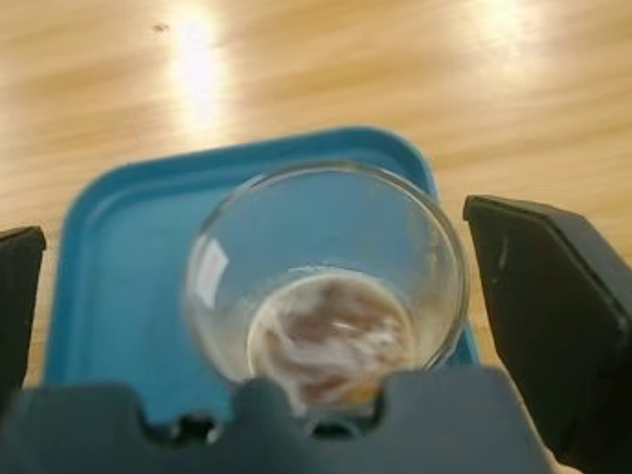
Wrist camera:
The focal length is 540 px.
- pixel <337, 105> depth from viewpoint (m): 0.278
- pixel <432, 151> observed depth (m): 0.259
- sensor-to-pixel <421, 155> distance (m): 0.244
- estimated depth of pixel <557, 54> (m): 0.278
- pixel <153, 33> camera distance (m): 0.320
